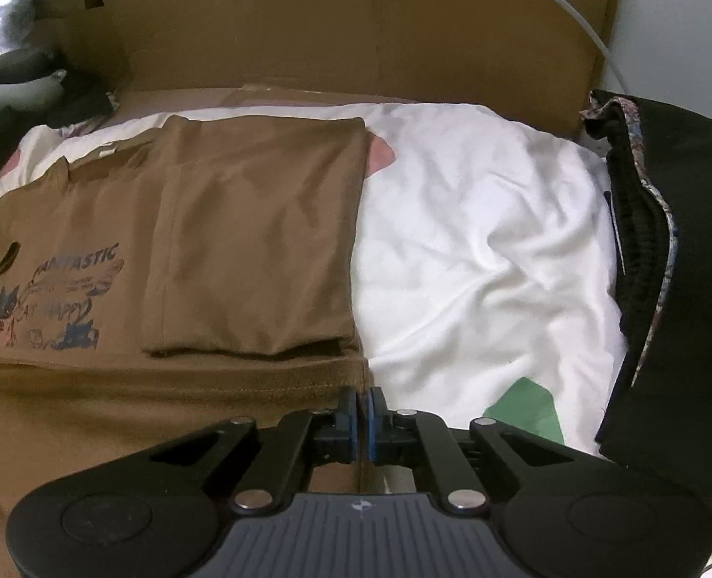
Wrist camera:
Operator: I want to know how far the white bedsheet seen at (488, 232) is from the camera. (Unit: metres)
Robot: 0.230
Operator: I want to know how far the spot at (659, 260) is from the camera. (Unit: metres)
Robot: 0.117
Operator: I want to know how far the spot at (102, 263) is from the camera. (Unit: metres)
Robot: 0.236
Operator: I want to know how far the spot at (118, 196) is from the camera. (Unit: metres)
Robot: 0.282
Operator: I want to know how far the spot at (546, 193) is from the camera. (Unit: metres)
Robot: 0.240
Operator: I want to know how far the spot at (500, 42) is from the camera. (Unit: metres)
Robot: 0.270
